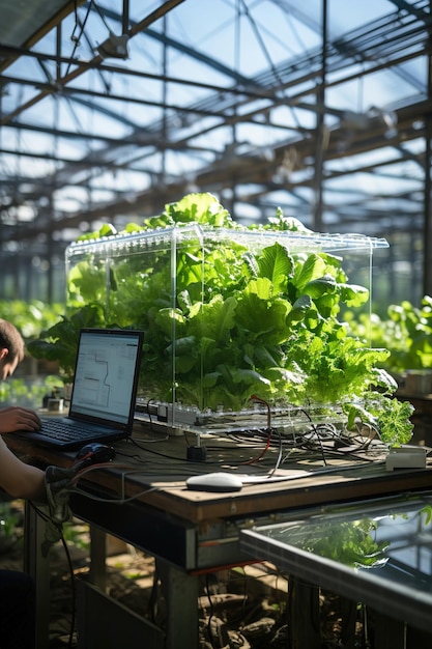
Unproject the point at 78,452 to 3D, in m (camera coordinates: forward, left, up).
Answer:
(1.71, 0.31, -0.29)

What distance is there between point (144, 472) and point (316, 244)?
94 centimetres

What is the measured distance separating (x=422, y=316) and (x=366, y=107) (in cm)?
345

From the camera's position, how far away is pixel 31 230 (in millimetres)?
10594

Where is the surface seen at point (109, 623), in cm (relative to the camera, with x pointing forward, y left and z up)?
(184, 26, -73)

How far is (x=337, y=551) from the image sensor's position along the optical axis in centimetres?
128

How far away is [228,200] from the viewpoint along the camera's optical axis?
855 centimetres

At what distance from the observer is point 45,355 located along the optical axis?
2574 millimetres

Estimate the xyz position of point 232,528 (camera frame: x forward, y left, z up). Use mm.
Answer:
(1409, -31, -382)

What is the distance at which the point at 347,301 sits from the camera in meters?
2.16

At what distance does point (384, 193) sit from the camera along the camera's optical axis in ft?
27.9

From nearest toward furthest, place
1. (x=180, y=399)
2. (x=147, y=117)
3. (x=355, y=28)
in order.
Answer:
(x=180, y=399) < (x=355, y=28) < (x=147, y=117)

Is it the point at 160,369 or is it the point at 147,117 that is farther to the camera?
the point at 147,117

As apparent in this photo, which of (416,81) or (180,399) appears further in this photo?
(416,81)

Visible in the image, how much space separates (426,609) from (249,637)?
1611mm

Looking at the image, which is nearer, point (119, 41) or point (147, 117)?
point (119, 41)

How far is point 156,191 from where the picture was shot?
28.4 feet

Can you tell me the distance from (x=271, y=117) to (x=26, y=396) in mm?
4071

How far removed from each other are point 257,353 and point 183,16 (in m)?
5.70

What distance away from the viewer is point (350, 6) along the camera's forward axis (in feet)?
17.0

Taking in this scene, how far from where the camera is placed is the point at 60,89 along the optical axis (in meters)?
4.76

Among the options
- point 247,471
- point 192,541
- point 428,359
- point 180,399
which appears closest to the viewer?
point 192,541

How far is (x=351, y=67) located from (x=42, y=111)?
4352mm
